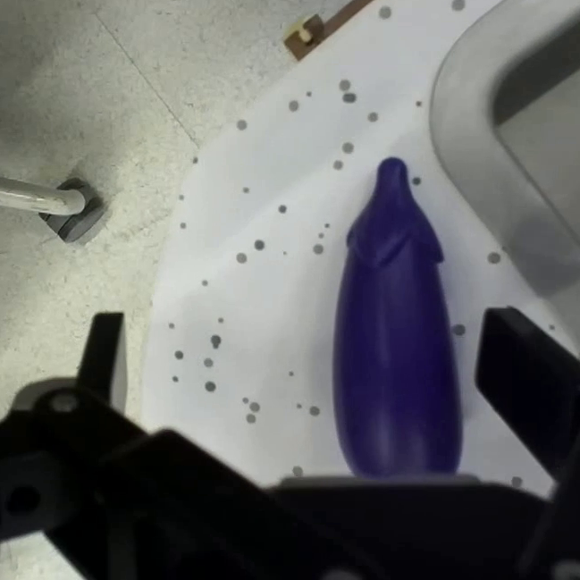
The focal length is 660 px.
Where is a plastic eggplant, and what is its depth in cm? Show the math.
Location: (399, 357)
Opposite edges: (335, 320), (446, 314)
Apparent size = sqrt((446 - 335)**2 + (320 - 314)**2) = 111 px
Physical size ~ 2.6 cm
Depth = focal length * physical size / apparent size = 660 * 2.6 / 111 = 15.5 cm
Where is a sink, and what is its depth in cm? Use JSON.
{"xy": [537, 231], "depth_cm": 15.8}
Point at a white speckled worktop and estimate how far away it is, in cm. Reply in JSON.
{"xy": [251, 311], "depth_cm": 18.6}
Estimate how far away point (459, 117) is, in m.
0.159
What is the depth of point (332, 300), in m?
0.179
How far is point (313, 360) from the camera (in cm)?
18.3
